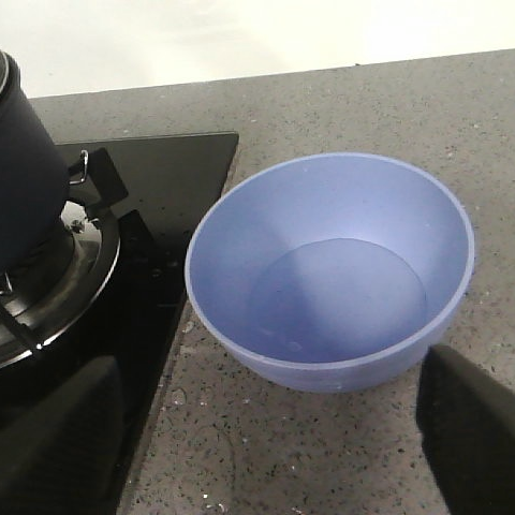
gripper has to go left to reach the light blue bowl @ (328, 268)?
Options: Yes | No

No

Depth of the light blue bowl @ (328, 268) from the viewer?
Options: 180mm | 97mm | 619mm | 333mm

333mm

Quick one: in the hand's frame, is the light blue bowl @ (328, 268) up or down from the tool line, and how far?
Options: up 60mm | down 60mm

down 60mm

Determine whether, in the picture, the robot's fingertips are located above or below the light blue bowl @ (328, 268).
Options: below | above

below

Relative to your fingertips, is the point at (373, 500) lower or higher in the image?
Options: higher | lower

lower

